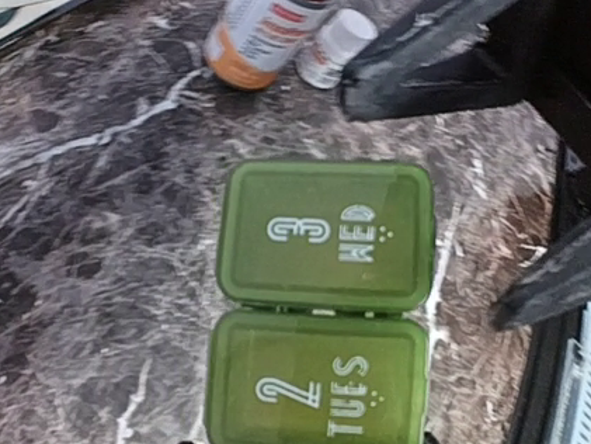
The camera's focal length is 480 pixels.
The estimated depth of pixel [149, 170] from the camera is 26 cm.
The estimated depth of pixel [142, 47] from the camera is 29 cm.
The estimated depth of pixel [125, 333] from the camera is 22 cm.
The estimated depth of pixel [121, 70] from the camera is 27 cm.
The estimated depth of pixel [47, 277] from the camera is 21 cm.
